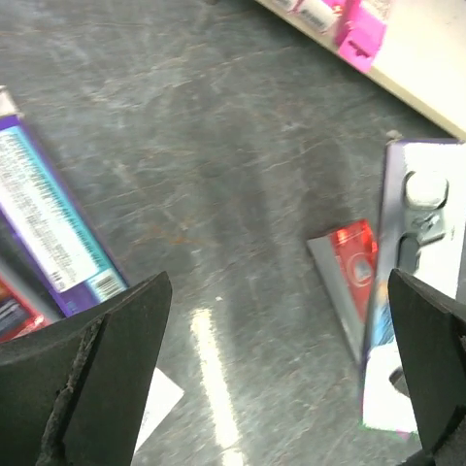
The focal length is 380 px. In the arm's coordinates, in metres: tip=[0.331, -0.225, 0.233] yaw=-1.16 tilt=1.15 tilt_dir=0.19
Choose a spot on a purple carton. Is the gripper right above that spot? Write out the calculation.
Purple carton: pixel (9, 164)
Where the gripper would land: (171, 303)
Offset right in the image ≈ -0.128 m
Offset up in the image ≈ 0.092 m
Image right, in the arm's axes = (cos(yaw), sin(yaw)) = (cos(-1.16), sin(-1.16)) = (0.399, -0.917)
Image up, in the arm's axes = (-sin(yaw), cos(yaw)) = (0.917, 0.399)
Move = offset right × image right + offset up × image up = -0.128 × (0.399, -0.917) + 0.092 × (0.917, 0.399) = (0.033, 0.154) m
Goal = tip + move = (0.331, -0.225) + (0.033, 0.154) = (0.364, -0.071) m
Length of the move = √(0.033² + 0.154²) = 0.157 m
Lined up (within 0.02 m)? 0.157 ≥ 0.02, so no
